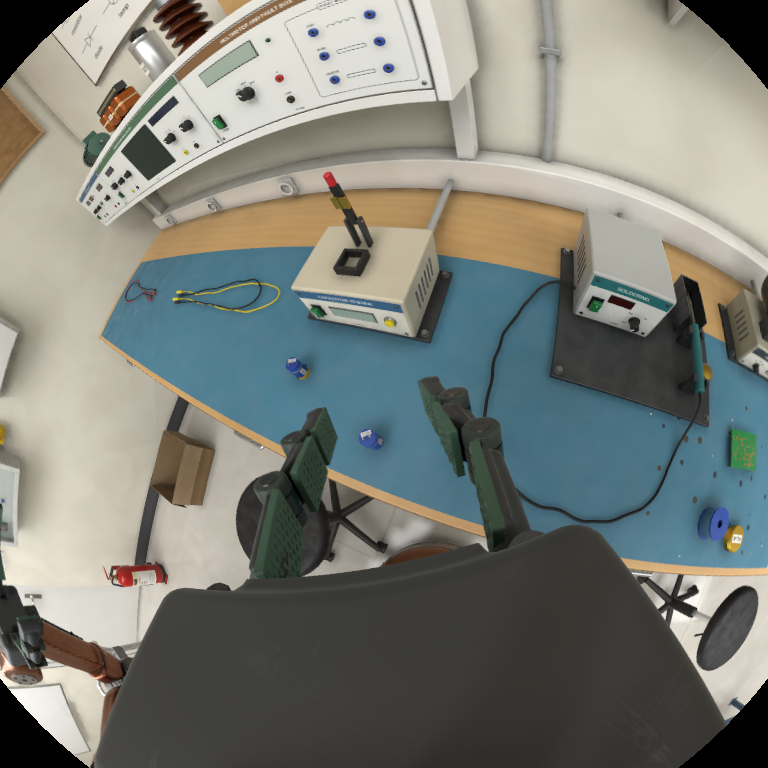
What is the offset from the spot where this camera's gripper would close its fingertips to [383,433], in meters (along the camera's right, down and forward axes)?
(0.003, 0.051, 0.266)

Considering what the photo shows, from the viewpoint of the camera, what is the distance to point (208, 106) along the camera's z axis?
280 mm

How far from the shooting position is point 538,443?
36.8 cm

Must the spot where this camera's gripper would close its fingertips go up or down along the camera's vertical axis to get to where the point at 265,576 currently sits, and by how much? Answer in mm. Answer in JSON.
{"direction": "down", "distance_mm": 32}

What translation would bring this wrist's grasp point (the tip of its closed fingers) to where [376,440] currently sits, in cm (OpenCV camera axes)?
(-0.6, 5.5, 22.9)

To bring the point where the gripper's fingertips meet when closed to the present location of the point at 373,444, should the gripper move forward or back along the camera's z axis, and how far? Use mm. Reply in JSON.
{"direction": "forward", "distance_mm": 225}

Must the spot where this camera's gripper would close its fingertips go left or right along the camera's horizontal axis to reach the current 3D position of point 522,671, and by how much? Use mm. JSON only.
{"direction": "right", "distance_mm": 20}

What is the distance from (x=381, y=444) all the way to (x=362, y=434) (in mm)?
38

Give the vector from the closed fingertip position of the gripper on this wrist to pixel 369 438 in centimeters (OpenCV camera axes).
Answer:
(-1.6, 5.1, 22.6)

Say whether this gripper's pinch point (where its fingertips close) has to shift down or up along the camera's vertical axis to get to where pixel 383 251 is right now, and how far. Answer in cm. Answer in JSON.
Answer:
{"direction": "up", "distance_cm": 22.6}

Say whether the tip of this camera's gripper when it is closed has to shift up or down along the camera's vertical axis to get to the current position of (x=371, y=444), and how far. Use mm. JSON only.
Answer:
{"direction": "down", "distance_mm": 59}

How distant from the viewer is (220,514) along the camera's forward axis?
1.396 meters

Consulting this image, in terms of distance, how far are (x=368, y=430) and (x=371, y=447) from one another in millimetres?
26

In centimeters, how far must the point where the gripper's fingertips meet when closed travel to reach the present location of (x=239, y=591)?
12.9

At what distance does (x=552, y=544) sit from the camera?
0.036 m

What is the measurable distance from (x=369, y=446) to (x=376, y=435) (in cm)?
1.8

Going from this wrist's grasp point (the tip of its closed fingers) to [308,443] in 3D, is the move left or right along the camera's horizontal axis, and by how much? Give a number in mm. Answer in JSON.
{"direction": "left", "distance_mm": 33}

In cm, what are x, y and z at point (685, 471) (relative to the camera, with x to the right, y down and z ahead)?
(48.4, 14.0, 27.2)

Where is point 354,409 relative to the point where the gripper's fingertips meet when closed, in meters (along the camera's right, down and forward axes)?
(-0.043, 0.017, 0.292)

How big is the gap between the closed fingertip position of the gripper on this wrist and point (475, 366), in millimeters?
304
